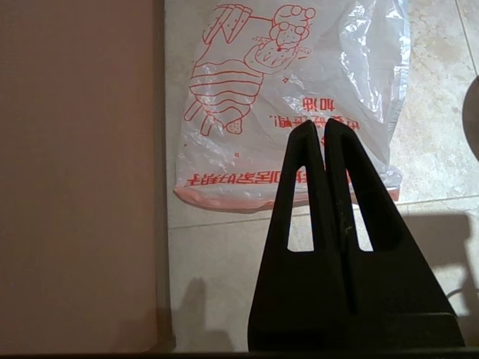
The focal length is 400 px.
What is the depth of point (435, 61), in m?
0.81
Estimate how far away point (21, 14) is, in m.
0.33
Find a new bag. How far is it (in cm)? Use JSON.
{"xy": [291, 79], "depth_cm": 61.4}
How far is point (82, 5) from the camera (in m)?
0.45
